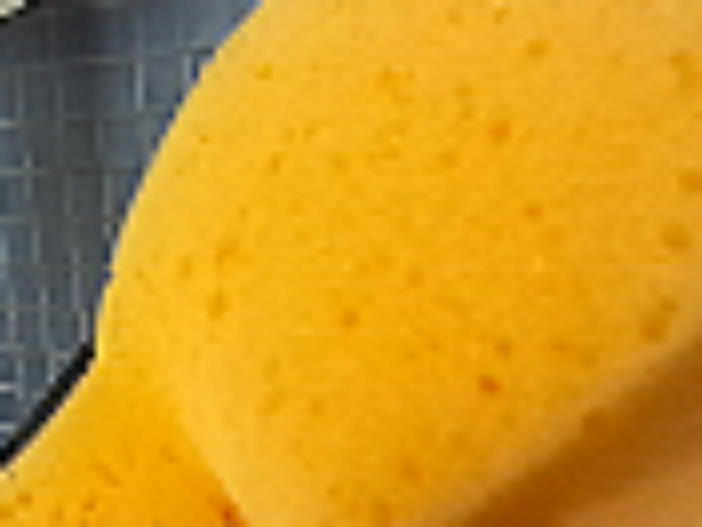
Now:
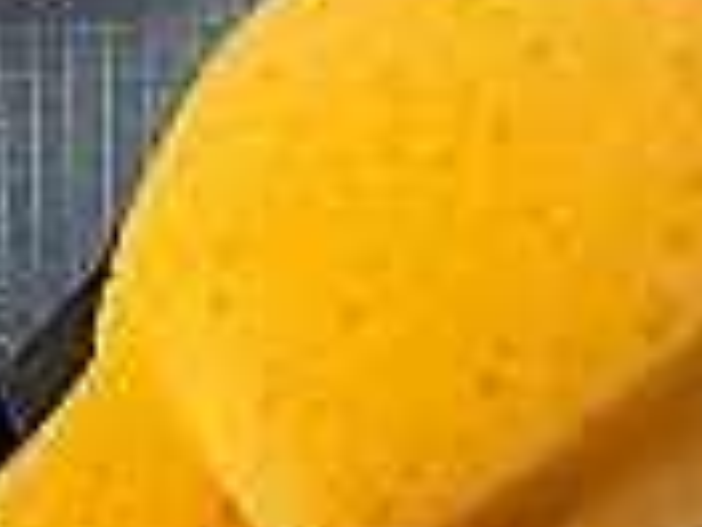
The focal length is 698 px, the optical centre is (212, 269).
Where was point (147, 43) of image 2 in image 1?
[135, 75]
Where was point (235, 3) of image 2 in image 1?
[221, 26]
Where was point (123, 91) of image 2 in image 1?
[115, 125]
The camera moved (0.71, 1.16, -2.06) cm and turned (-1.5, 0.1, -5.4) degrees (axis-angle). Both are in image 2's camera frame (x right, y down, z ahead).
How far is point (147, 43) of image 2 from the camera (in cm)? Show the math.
Same point in image 1: (135, 75)
Lens distortion: small
Without the rotation = (135, 75) rotated by (1.5, -0.1, 5.4) degrees = (153, 49)
Shift in x = 153 - 147 = 6 px, too small to triangulate
Depth ~ 68.0 cm
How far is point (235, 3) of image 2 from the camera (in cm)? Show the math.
Same point in image 1: (221, 26)
Lens distortion: small
Without the rotation = (221, 26) rotated by (1.5, -0.1, 5.4) degrees = (244, 7)
Shift in x = 244 - 235 = 9 px, too small to triangulate
Depth ~ 62.1 cm
